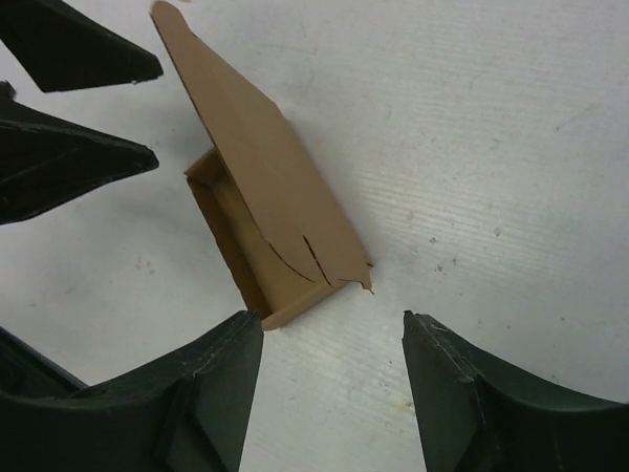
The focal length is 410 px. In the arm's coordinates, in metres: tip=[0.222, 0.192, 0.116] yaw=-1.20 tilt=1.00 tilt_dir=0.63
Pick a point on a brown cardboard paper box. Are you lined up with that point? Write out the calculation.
Brown cardboard paper box: at (268, 186)
Going straight down, the gripper lands at: (398, 294)
Offset right in the image ≈ -0.037 m
Offset up in the image ≈ 0.051 m
Image right, in the arm's axes = (cos(yaw), sin(yaw)) = (cos(-1.20), sin(-1.20)) = (0.362, -0.932)
Image up, in the arm's axes = (-sin(yaw), cos(yaw)) = (0.932, 0.362)
Move = offset right × image right + offset up × image up = -0.037 × (0.362, -0.932) + 0.051 × (0.932, 0.362) = (0.034, 0.053) m
New position = tip + move = (0.222, 0.192) + (0.034, 0.053) = (0.256, 0.245) m
Distance to move = √(0.034² + 0.053²) = 0.063 m
Lined up (within 0.02 m)? 0.063 ≥ 0.02, so no
